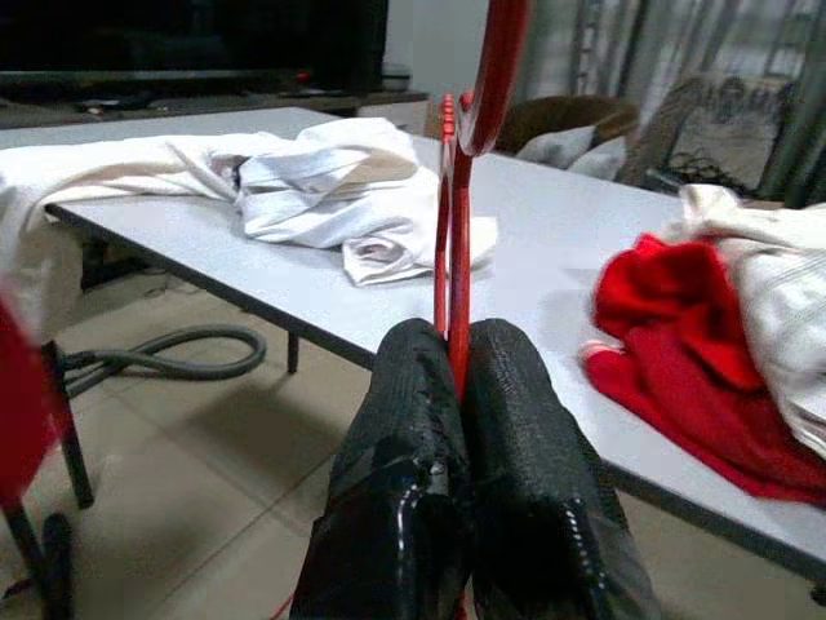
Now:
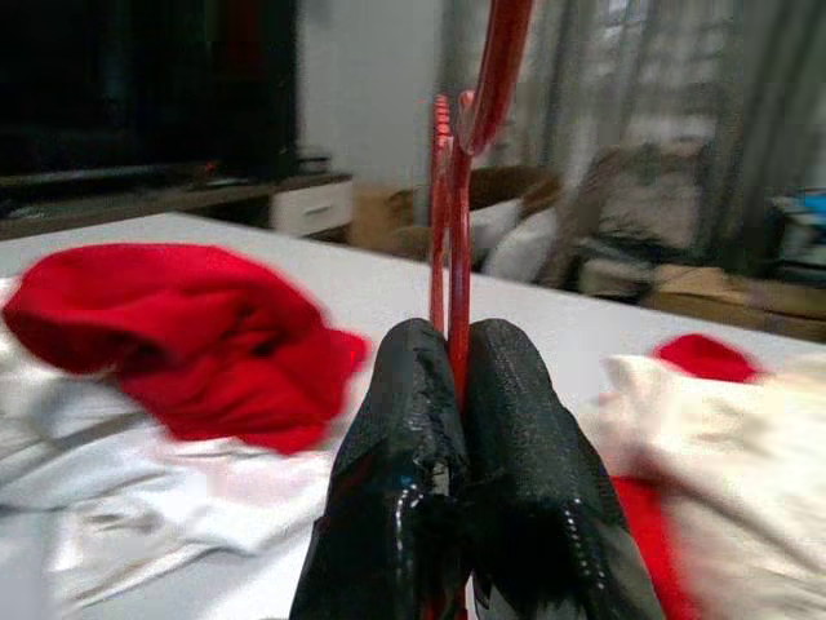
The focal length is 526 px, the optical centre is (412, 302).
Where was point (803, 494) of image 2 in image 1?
[790, 238]
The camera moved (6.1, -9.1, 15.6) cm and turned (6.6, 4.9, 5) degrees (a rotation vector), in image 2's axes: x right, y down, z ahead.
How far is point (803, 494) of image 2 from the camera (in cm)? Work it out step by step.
In image 1: (790, 238)
Lens distortion: small
Without the rotation = (790, 238) rotated by (-6.6, -4.9, -5) degrees = (718, 272)
Shift in y = 272 - 494 = -222 px
Pixels from centre = 272 - 302 = -30 px
Depth = (focal length · move down - pixels from centre · move ahead) / shift = (526 · (-9.1) - (-30) · 15.6) / (-222) = (-4786.6 - (-468)) / (-222) = -4318.6 / (-222) = 19.5 cm
